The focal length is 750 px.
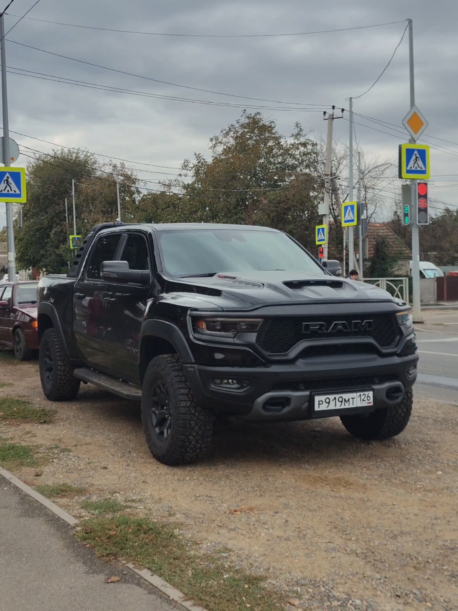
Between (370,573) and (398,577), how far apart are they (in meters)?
0.13

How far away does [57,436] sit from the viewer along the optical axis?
21.9ft

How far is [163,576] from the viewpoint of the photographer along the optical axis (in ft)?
11.3

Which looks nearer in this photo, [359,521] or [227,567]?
[227,567]

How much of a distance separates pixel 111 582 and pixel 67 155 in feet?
225

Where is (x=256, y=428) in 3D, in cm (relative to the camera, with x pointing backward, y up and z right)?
(-687, -113, 25)

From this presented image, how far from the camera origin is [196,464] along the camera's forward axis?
555cm

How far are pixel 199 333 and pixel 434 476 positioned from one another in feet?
6.32

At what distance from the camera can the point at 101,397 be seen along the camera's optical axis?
28.7 feet

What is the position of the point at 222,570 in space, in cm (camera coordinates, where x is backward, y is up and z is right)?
(-351, -125, -3)

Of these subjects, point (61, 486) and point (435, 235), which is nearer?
point (61, 486)

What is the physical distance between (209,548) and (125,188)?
65.1m

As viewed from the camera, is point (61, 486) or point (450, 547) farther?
point (61, 486)

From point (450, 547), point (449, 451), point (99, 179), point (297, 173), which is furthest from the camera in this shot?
point (99, 179)

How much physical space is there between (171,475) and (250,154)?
46.2 m

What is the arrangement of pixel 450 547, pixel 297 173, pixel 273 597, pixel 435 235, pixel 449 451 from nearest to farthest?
pixel 273 597
pixel 450 547
pixel 449 451
pixel 297 173
pixel 435 235

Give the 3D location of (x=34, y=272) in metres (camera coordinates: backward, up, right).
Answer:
(-74.69, 3.33, -19.49)

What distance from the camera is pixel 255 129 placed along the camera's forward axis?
5062 centimetres

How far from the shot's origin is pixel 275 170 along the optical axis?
49594 millimetres

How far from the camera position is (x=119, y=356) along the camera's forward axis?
258 inches

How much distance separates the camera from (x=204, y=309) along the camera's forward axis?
521 centimetres

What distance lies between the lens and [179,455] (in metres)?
5.37

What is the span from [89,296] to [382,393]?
318cm
